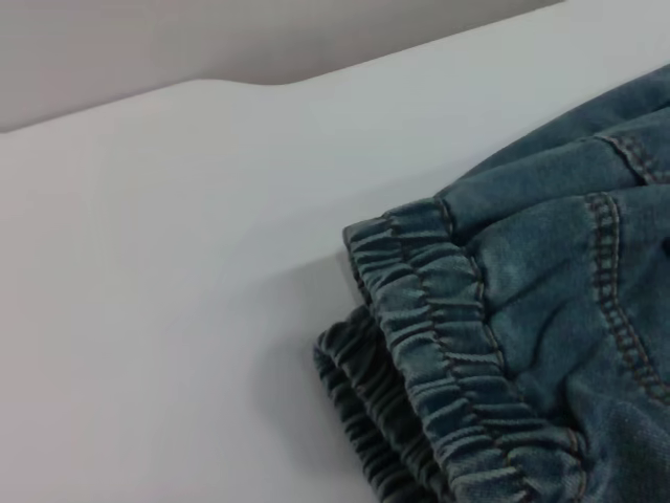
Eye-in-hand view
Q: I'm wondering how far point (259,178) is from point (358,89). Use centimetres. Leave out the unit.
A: 8.2
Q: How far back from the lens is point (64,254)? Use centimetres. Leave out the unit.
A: 28.9
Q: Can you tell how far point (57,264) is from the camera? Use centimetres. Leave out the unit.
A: 28.7
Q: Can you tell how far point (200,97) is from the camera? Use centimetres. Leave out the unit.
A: 34.4
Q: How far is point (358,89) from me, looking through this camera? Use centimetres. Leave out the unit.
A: 34.3
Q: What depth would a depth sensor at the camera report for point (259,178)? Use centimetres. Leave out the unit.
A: 30.3
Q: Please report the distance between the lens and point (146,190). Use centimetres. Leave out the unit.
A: 30.5
